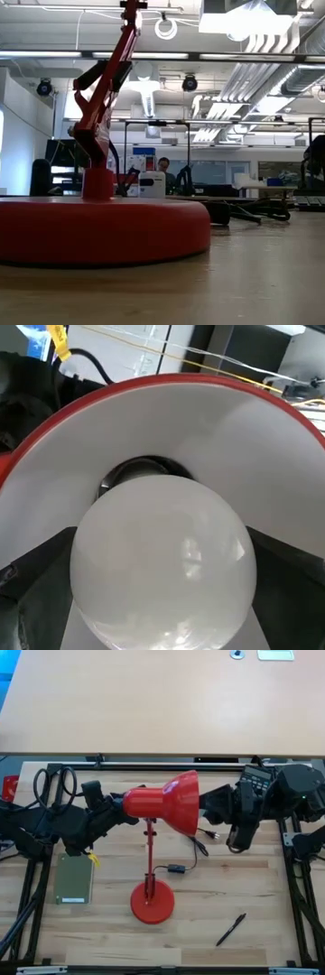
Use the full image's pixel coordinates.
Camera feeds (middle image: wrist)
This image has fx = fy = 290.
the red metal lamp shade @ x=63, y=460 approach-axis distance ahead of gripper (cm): 2
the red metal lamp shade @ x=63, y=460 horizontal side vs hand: left
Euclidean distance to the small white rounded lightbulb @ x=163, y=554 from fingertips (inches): 1
